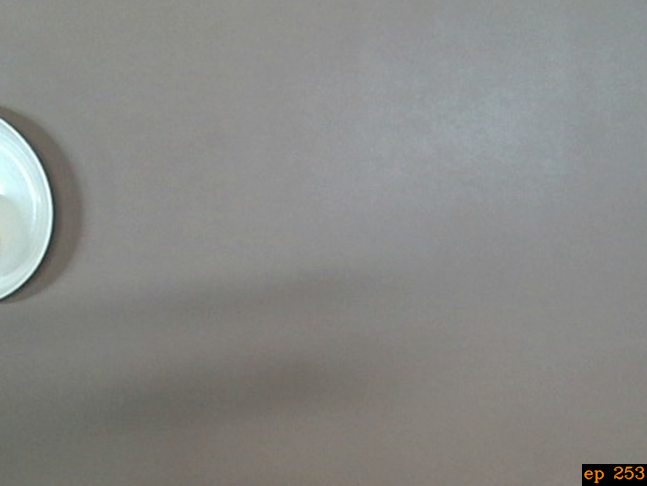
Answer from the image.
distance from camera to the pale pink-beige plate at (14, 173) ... 63 centimetres.
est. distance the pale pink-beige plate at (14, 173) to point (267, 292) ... 28 centimetres.
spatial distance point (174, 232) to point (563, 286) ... 39 centimetres.
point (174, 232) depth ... 62 centimetres.
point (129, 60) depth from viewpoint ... 61 centimetres.
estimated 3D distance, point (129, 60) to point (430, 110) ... 29 centimetres.
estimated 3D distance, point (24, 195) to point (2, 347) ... 16 centimetres.
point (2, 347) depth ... 65 centimetres.
